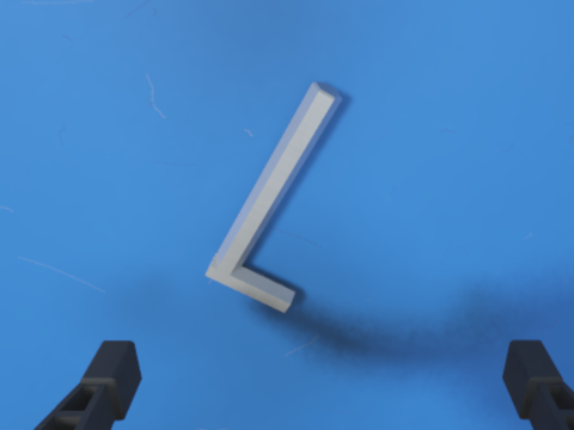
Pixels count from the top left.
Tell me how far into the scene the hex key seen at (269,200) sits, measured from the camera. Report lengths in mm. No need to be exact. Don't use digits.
one hundred fifty-four millimetres
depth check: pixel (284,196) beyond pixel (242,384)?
no
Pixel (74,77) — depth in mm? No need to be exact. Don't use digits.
one hundred fifty-one millimetres
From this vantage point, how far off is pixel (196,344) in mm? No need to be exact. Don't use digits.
two hundred one millimetres
